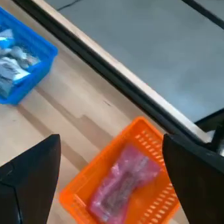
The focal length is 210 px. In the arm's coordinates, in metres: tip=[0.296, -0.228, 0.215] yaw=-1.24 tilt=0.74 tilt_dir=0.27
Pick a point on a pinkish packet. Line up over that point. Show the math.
Pinkish packet: pixel (121, 179)
Where the gripper would land: (94, 174)
Error right in the picture: about 0.039 m
Error up in the picture: about -0.008 m
Picture right, in the arm's axes = (cos(yaw), sin(yaw)) = (cos(-1.24), sin(-1.24)) = (0.325, -0.946)
Picture up, in the arm's axes = (-sin(yaw), cos(yaw)) = (0.946, 0.325)
Move = error right * picture right + error up * picture up = 0.039 * (0.325, -0.946) + (-0.008) * (0.946, 0.325) = (0.005, -0.039) m
Goal = tip + move = (0.296, -0.228) + (0.005, -0.039) = (0.301, -0.267) m
Length of the move = sqrt(0.005^2 + (-0.039)^2) = 0.039 m
Lined up before the move (within 0.02 m)? 0.039 >= 0.02, so no
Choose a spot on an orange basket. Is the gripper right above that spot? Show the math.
Orange basket: pixel (142, 145)
Where the gripper would land: (94, 174)
Error right in the picture: about 0.072 m
Error up in the picture: about 0.042 m
Picture right, in the arm's axes = (cos(yaw), sin(yaw)) = (cos(-1.24), sin(-1.24)) = (0.325, -0.946)
Picture up, in the arm's axes = (-sin(yaw), cos(yaw)) = (0.946, 0.325)
Move = error right * picture right + error up * picture up = 0.072 * (0.325, -0.946) + 0.042 * (0.946, 0.325) = (0.063, -0.054) m
Goal = tip + move = (0.296, -0.228) + (0.063, -0.054) = (0.359, -0.282) m
Length of the move = sqrt(0.063^2 + (-0.054)^2) = 0.083 m
Lined up (within 0.02 m)? 0.083 >= 0.02, so no
